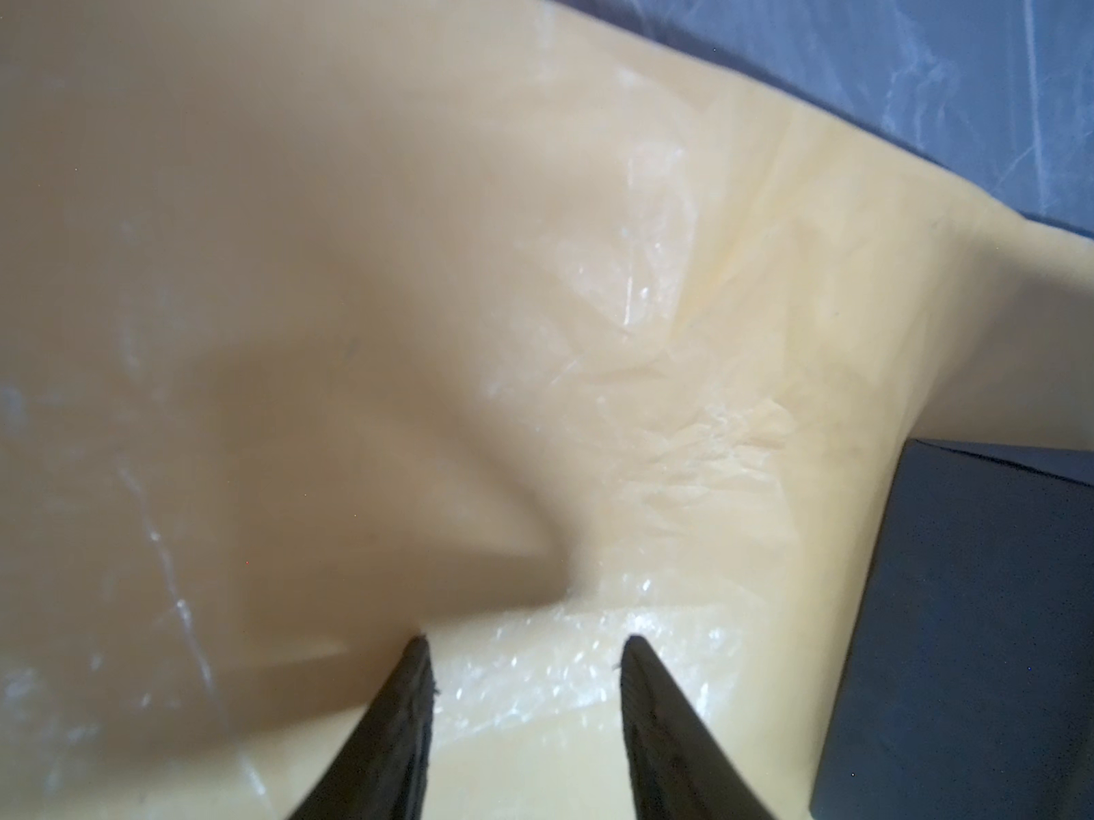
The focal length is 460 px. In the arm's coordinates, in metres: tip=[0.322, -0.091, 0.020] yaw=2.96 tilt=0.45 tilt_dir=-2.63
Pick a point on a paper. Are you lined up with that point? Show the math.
Paper: pixel (397, 317)
Going straight down, the gripper lands at: (508, 633)
Gap right in the image ≈ -0.021 m
Gap up in the image ≈ 0.065 m
Image right, in the arm's axes = (cos(yaw), sin(yaw)) = (cos(2.96), sin(2.96)) = (-0.984, 0.181)
Image up, in the arm's axes = (-sin(yaw), cos(yaw)) = (-0.181, -0.984)
Move = gap right × image right + gap up × image up = -0.021 × (-0.984, 0.181) + 0.065 × (-0.181, -0.984) = (0.009, -0.068) m
Target = tip + move = (0.322, -0.091) + (0.009, -0.068) = (0.331, -0.159) m
Distance to move = √(0.009² + (-0.068)²) = 0.069 m
Lined up (within 0.02 m)? 0.069 ≥ 0.02, so no
